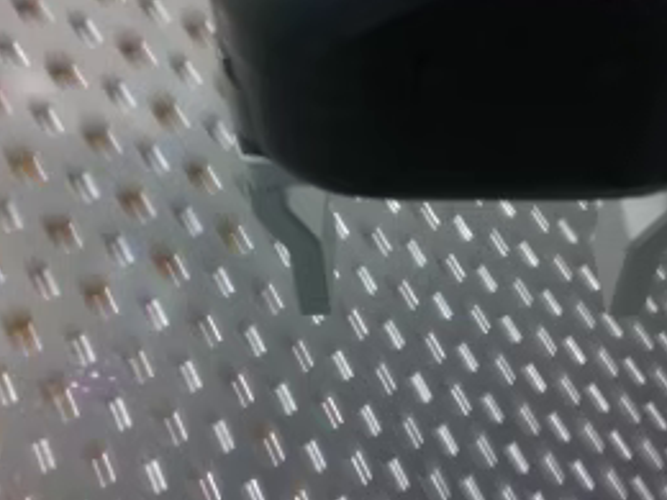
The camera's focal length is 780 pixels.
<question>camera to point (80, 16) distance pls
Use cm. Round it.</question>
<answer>Point (80, 16) sits about 22 centimeters away.</answer>
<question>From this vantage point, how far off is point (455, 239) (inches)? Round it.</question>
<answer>10 inches or so.</answer>
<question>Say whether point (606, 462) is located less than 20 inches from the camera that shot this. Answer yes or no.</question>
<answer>yes</answer>
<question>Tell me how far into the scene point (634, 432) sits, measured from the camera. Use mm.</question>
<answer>Close to 271 millimeters.</answer>
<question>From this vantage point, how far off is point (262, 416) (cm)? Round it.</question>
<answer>Around 22 centimeters.</answer>
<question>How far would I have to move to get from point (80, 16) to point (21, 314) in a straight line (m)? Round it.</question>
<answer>Looks like 0.08 meters.</answer>
